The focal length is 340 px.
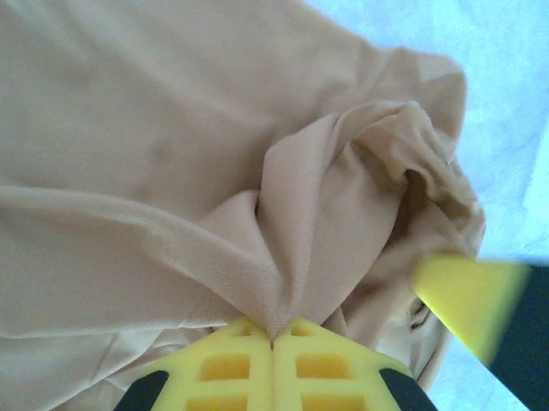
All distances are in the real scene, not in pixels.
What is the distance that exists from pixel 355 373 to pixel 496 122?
335 millimetres

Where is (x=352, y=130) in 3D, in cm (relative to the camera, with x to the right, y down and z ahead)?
(3.6, -3.4, 14.8)

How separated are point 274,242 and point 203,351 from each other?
4.3cm

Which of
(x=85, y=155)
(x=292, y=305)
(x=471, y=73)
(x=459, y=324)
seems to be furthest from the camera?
(x=471, y=73)

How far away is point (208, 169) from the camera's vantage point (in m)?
0.17

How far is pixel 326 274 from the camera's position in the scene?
12.4cm

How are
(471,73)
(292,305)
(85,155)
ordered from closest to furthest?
(292,305) → (85,155) → (471,73)

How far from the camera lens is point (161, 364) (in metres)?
0.07

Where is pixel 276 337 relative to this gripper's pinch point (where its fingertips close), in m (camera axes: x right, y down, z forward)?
(0.001, -0.006, -0.017)

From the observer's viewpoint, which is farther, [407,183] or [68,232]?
[407,183]

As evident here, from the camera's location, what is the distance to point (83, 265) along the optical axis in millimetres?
119

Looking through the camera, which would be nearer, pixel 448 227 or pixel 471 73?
pixel 448 227

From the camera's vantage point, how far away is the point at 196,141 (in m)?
0.16

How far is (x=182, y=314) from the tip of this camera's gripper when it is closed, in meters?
0.04

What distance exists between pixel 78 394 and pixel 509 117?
15.79 inches

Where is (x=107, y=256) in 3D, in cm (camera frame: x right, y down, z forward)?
(-5.7, 1.8, 11.8)

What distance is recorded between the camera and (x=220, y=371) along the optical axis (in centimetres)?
7.1

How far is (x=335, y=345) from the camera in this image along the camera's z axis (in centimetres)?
7.2

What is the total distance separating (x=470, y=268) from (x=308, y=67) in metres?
0.14

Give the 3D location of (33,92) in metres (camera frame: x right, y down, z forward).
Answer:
(-0.089, -0.043, 0.126)

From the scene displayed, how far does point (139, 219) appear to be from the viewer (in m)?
0.11

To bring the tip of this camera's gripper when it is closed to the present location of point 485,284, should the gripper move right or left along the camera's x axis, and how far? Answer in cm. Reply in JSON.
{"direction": "right", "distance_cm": 6.9}

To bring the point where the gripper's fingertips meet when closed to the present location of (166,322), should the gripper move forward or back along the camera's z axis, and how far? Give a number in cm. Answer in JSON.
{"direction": "forward", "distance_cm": 2.8}

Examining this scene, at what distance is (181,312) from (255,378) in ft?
0.22

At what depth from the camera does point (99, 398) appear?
0.15 meters

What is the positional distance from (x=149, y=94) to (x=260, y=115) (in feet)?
0.19

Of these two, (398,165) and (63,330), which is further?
(398,165)
